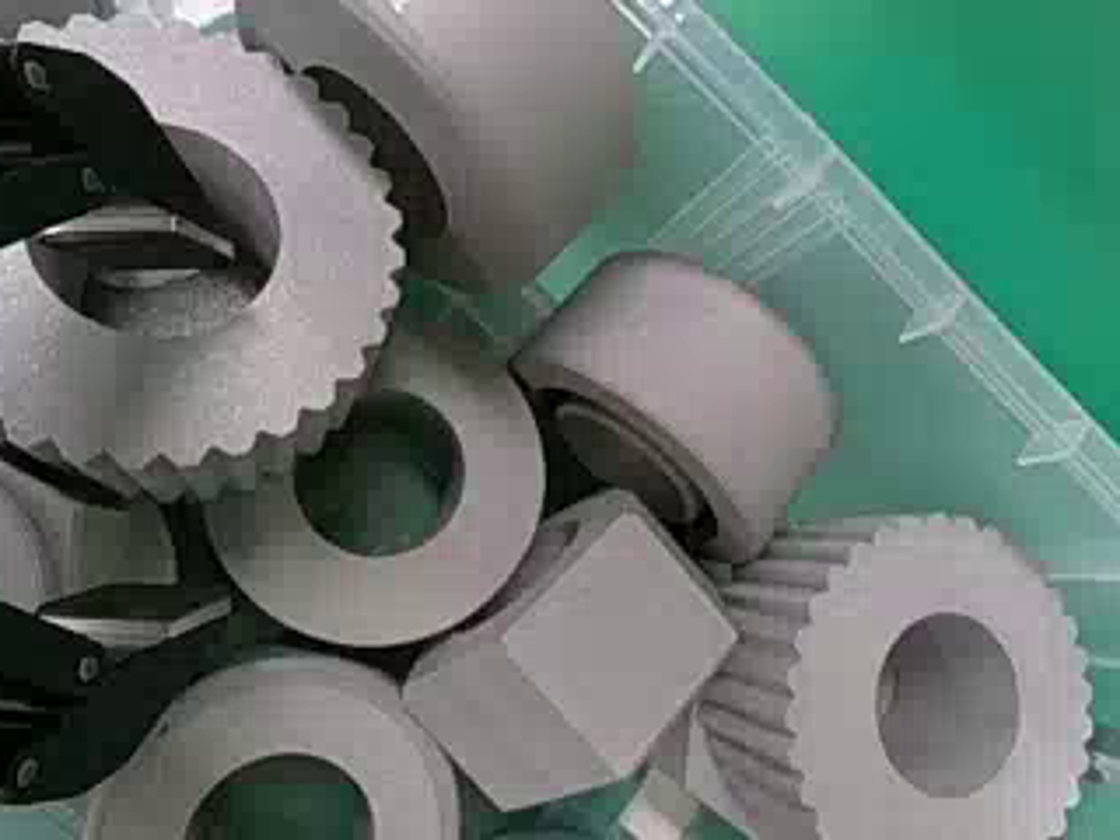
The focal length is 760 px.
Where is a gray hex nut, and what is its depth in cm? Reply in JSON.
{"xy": [547, 694], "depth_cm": 18.8}
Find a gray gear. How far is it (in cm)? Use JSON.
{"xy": [169, 386], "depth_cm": 15.3}
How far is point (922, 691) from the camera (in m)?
0.25
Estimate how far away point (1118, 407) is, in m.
0.40
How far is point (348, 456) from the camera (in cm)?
27.3
